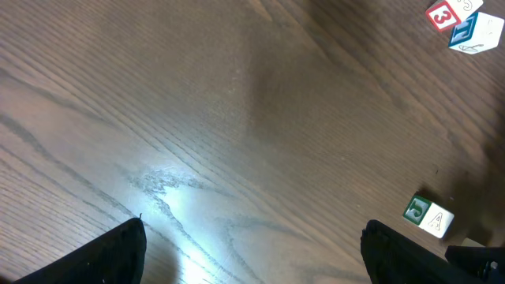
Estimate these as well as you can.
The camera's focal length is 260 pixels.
Prompt: What lateral correction lines the TCP up with the block at <430, 217>?
A) left 18.7 cm
B) right 18.7 cm
Response: B) right 18.7 cm

Prompt: What translation of the gripper, in its own frame, lands the fingertips on the end whitish-topped wooden letter cube at <450, 12>?
A) right 20.1 cm, then up 7.8 cm, then forward 22.3 cm
B) left 20.1 cm, then up 7.8 cm, then forward 22.3 cm
C) left 20.1 cm, then down 7.8 cm, then forward 22.3 cm
D) right 20.1 cm, then down 7.8 cm, then forward 22.3 cm
Response: A) right 20.1 cm, then up 7.8 cm, then forward 22.3 cm

Prompt: How far ahead of the fingertips, along the gripper's axis, is the block at <430, 217>?
A) 26.2 cm
B) 50.1 cm
C) 13.7 cm
D) 96.0 cm
Response: C) 13.7 cm

